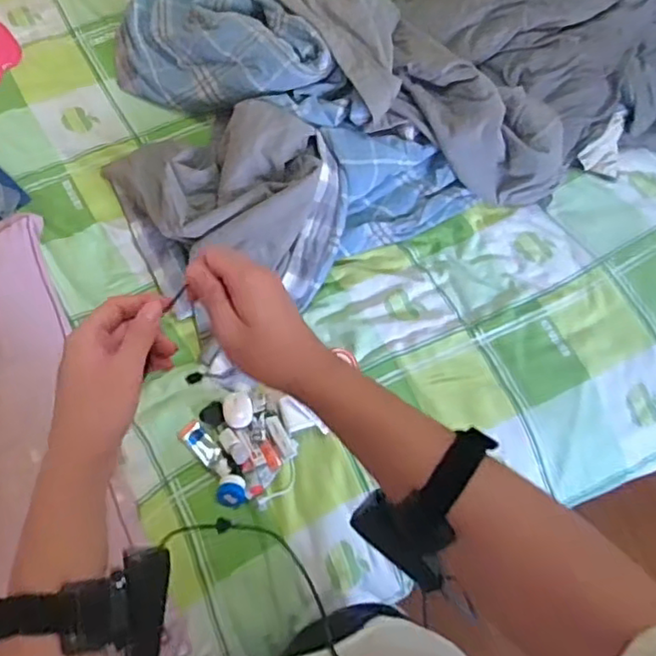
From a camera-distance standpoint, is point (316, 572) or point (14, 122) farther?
point (14, 122)

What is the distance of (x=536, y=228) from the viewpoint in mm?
1273

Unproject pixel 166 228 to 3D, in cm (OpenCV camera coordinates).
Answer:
(-28.0, -17.2, 103.1)

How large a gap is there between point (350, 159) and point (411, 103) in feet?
0.59

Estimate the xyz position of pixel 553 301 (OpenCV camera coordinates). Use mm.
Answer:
(410, -63, 1252)

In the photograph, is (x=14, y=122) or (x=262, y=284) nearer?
(x=262, y=284)

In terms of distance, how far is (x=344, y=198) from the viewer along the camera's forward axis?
112.0 centimetres

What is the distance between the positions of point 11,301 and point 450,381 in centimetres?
75.7

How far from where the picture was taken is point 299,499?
41.40 inches

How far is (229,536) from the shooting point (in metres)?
0.98

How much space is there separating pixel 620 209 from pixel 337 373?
3.489 feet

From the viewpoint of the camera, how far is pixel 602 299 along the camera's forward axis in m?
1.27

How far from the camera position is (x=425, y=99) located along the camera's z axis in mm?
1175

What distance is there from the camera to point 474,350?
118.4cm

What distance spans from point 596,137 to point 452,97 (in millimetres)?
313

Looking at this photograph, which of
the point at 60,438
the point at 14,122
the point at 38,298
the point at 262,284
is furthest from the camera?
the point at 14,122

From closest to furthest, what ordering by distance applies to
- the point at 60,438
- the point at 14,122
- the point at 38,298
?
the point at 60,438, the point at 38,298, the point at 14,122

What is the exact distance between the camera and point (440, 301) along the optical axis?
1197 mm

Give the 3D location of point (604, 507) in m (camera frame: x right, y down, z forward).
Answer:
(0.595, 0.374, 1.600)

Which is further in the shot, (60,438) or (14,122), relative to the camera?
(14,122)

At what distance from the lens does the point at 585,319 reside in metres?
1.25

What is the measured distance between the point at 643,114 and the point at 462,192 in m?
0.42

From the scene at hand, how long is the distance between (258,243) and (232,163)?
15.1 centimetres
